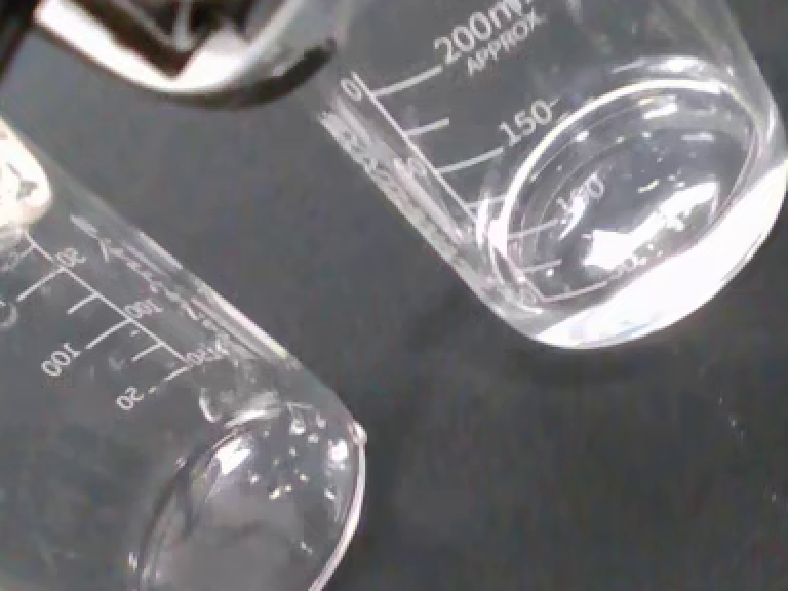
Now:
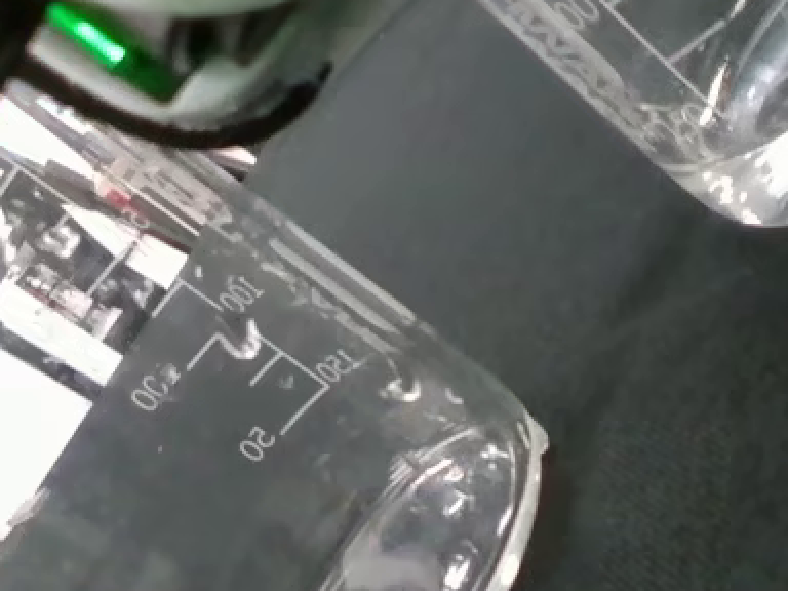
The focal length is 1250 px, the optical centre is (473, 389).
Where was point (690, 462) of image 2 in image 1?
[480, 495]
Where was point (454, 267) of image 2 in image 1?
[246, 219]
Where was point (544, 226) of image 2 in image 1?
[338, 224]
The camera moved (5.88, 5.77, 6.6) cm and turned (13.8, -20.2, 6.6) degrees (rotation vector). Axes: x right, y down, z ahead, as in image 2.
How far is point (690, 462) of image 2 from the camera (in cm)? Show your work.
Same point in image 1: (480, 495)
Lens distortion: small
With the camera's turn undone = (480, 495) rotated by (-13.8, 20.2, -6.6) degrees = (989, 803)
Disparity in y = 803 − 462 = 341 px
Pixels from centre = 803 − 389 = 414 px
Depth = (focal length × move down − pixels from centre × move ahead) ÷ disparity = (1250 × 5.77 − 414 × 6.6) ÷ 341 = (7212.5 − 2732.4) ÷ 341 = 4480.1 ÷ 341 = 13.1 cm
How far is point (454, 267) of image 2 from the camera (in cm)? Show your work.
Same point in image 1: (246, 219)
Lens distortion: small
With the camera's turn undone = (246, 219) rotated by (-13.8, 20.2, -6.6) degrees = (692, 526)
Disparity in y = 526 − 267 = 259 px
Pixels from centre = 526 − 389 = 137 px
Depth = (focal length × move down − pixels from centre × move ahead) ÷ disparity = (1250 × 5.77 − 137 × 6.6) ÷ 259 = (7212.5 − 904.2) ÷ 259 = 6308.3 ÷ 259 = 24.4 cm
